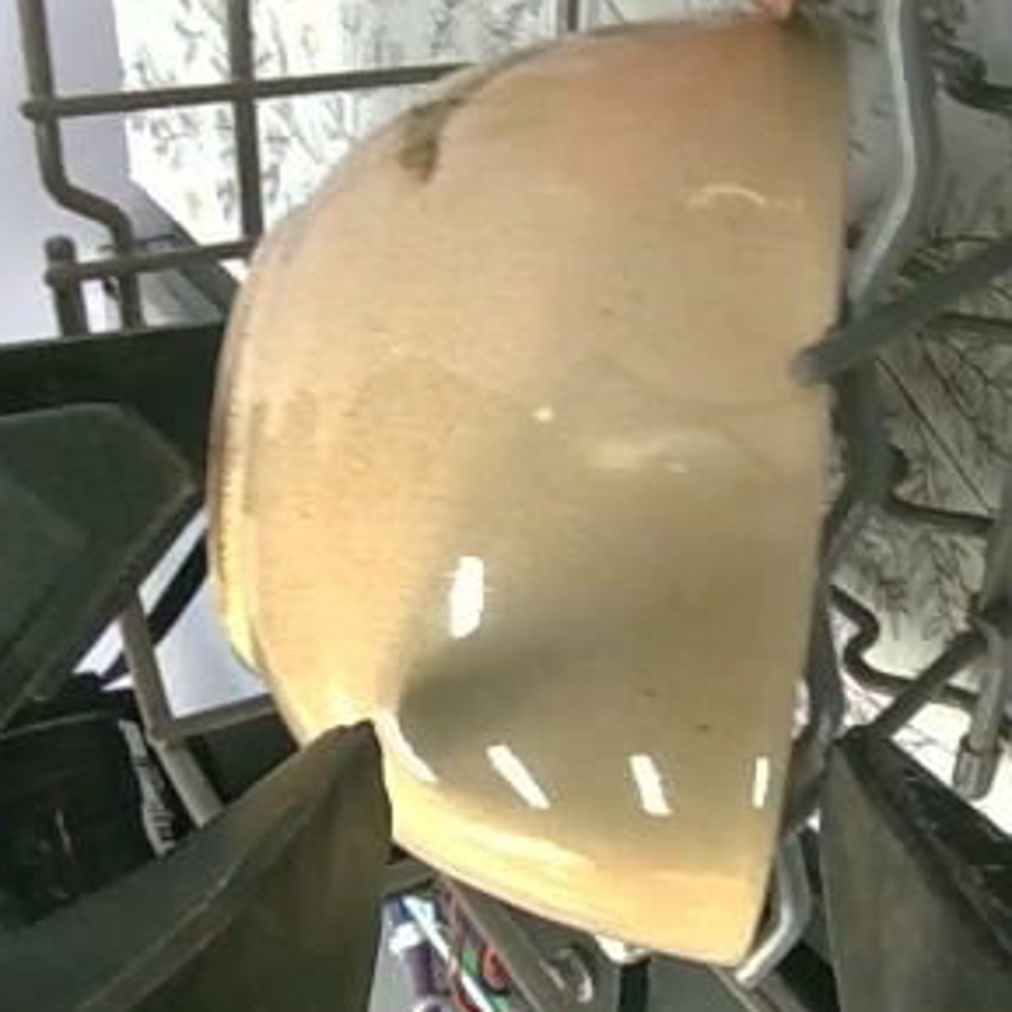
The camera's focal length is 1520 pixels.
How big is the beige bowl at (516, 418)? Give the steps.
Physical size ≈ 9.0 cm
Opposite edges: (470, 882), (569, 40)
Size in pixels = √((569 − 470)² + (882 − 40)²) = 848 px
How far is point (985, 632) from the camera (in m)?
0.215
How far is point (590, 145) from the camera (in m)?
0.146
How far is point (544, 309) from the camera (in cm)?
14.3
